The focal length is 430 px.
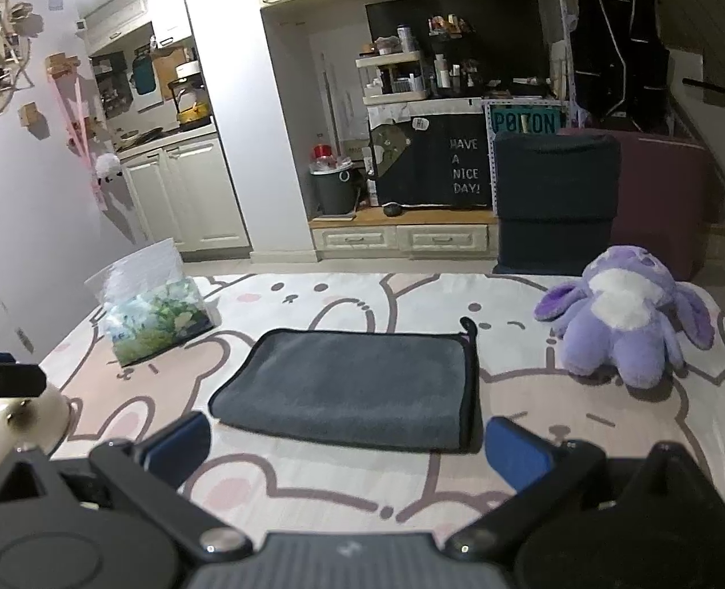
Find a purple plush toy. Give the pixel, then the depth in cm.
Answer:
[630,317], 42.3 cm

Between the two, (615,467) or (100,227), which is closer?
(615,467)

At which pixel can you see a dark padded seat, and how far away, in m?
[558, 200], 1.135 m

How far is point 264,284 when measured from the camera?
77.1cm

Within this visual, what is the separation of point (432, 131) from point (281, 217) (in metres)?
1.004

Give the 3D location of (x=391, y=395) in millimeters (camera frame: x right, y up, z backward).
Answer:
(33, -112, -467)

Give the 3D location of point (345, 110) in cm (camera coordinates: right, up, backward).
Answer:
(-9.5, 113.5, -245.0)

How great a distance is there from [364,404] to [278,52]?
213.4 cm

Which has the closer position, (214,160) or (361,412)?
(361,412)

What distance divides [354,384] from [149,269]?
384 mm

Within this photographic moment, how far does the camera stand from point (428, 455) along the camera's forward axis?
40.3 cm

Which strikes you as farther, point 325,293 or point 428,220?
point 428,220

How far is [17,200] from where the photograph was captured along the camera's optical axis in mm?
839

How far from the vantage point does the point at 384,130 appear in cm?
210.8

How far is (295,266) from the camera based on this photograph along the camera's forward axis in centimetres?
251.6

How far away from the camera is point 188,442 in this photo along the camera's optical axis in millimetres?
109

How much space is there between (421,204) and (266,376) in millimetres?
1886

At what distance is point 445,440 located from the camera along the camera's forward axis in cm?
39.4

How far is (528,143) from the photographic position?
1079 millimetres
